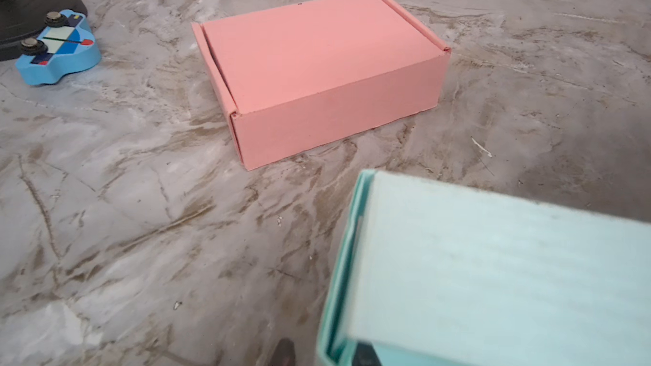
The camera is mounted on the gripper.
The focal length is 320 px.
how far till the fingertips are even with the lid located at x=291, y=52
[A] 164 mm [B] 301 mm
[A]
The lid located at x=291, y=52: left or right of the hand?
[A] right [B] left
[B]
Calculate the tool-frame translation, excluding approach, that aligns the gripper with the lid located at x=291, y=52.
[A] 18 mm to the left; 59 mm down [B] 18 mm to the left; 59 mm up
[B]
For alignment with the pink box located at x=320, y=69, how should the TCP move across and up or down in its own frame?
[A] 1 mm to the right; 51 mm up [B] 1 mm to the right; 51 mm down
[A]
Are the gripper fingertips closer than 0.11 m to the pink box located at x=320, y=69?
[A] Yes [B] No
[B]
